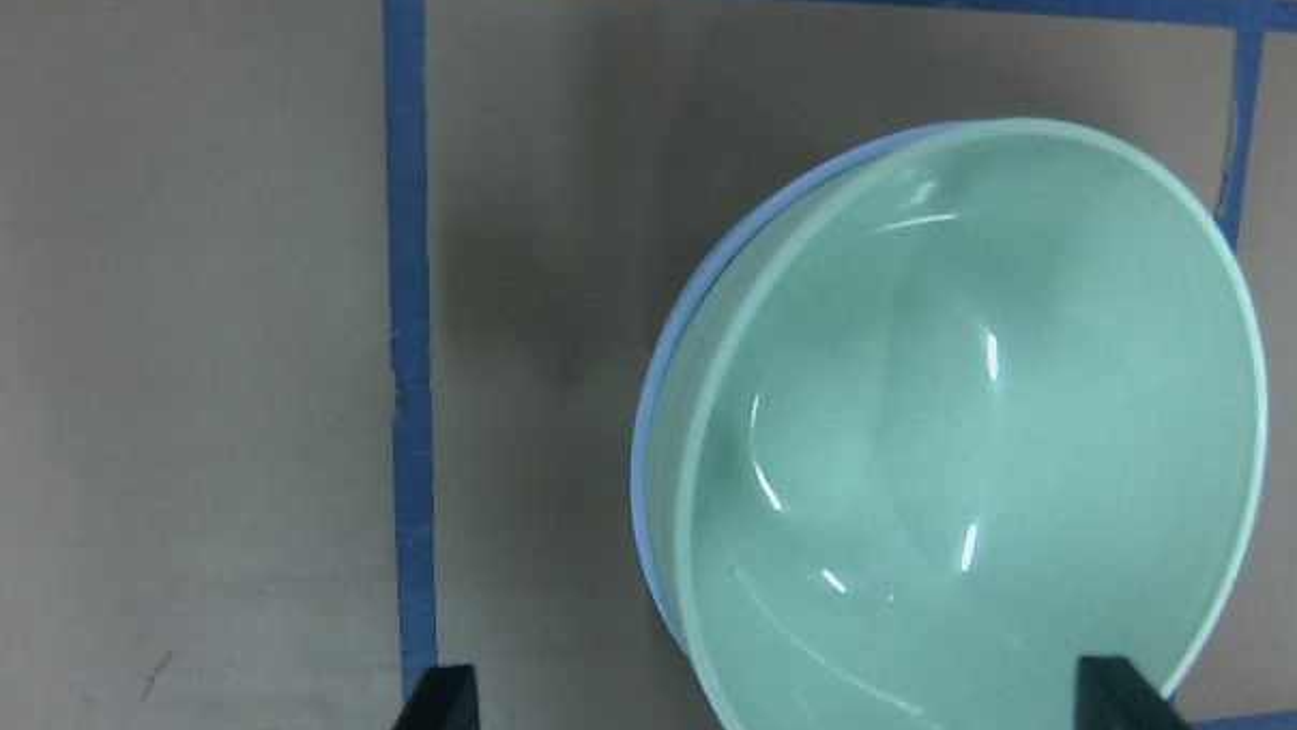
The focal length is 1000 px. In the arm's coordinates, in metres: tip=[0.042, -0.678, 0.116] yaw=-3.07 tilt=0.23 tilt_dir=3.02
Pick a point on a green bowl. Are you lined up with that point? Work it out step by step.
Green bowl: pixel (952, 421)
Spot straight below the gripper: (641, 466)
Offset right in the picture ≈ 0.086 m
Offset up in the picture ≈ 0.011 m
Picture right, in the arm's axes = (cos(yaw), sin(yaw)) = (cos(-3.07), sin(-3.07)) = (-0.997, -0.072)
Picture up, in the arm's axes = (-sin(yaw), cos(yaw)) = (0.072, -0.997)
Move = offset right × picture right + offset up × picture up = 0.086 × (-0.997, -0.072) + 0.011 × (0.072, -0.997) = (-0.085, -0.017) m
New position = tip + move = (0.042, -0.678) + (-0.085, -0.017) = (-0.043, -0.695) m
Distance to move = √((-0.085)² + (-0.017)²) = 0.087 m
Lined up (within 0.02 m)? 0.087 ≥ 0.02, so no
